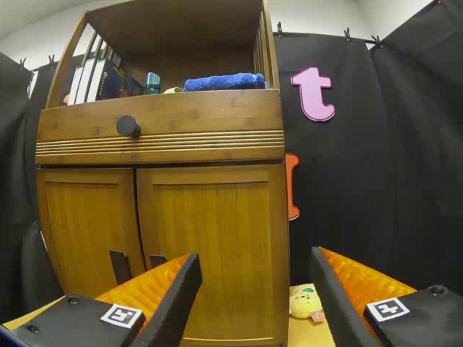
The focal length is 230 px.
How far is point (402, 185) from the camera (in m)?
0.943
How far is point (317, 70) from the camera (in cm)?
109.6
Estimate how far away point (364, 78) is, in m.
1.100
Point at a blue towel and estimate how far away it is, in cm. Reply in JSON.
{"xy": [222, 81], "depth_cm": 49.1}
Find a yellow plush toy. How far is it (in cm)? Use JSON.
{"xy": [306, 302], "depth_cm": 67.1}
